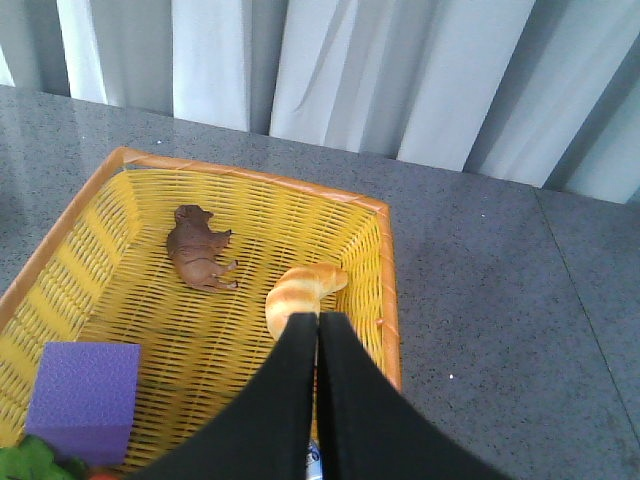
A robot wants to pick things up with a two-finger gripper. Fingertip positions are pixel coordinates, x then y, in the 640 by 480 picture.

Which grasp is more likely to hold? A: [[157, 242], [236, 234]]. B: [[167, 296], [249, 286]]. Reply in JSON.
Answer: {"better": "A", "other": "slips"}

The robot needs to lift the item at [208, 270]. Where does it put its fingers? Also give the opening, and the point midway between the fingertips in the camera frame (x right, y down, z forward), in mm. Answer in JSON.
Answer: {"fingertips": [[155, 258], [240, 252]], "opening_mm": 82, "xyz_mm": [-116, 27, 486]}

